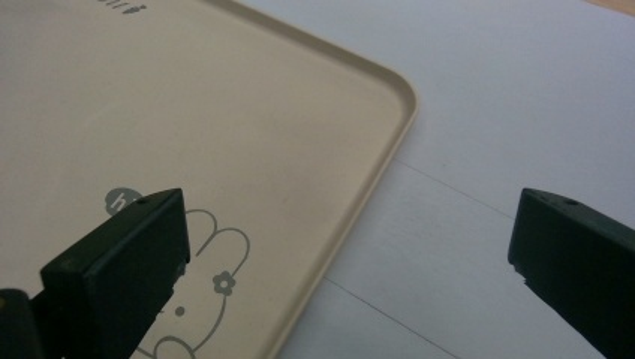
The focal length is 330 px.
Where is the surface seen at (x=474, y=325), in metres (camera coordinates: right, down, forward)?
(0.082, 0.077, 0.169)

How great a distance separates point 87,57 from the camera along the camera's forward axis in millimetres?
243

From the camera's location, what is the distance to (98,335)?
0.188ft

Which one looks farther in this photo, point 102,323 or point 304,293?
point 304,293

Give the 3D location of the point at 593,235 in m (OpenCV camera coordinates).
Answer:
(0.060, 0.012, 0.070)

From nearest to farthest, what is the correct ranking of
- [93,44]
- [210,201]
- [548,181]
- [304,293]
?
[304,293] < [210,201] < [548,181] < [93,44]

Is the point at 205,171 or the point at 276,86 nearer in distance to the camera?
the point at 205,171

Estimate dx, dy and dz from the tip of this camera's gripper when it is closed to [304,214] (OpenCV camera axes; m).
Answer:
(-0.016, 0.014, 0.079)

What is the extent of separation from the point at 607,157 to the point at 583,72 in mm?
91

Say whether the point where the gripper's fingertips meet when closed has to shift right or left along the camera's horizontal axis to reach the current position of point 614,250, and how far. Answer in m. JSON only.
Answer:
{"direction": "right", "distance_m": 0.052}

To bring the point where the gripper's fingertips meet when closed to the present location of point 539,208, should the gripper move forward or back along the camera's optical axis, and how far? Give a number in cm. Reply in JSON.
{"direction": "back", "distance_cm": 3.0}

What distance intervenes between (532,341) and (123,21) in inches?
14.13

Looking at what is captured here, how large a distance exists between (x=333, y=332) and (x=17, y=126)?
0.766 ft

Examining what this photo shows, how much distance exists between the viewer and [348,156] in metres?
0.213

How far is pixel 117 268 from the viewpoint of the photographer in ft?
0.202

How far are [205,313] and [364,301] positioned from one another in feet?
0.265

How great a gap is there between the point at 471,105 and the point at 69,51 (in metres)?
0.308

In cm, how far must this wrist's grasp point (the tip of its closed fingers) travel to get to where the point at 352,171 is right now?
9.7

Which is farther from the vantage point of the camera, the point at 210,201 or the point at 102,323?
the point at 210,201

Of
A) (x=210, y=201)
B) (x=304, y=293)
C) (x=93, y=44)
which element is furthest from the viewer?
(x=93, y=44)

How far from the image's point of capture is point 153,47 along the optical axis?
251mm

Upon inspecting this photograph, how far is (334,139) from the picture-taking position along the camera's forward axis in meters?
0.219

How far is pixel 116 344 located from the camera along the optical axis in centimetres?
6.2

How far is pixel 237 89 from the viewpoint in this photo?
23.4cm

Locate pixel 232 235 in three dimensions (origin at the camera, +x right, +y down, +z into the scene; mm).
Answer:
(-47, 32, 182)

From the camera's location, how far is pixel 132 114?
0.718 ft

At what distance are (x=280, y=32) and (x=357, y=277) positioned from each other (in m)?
0.200
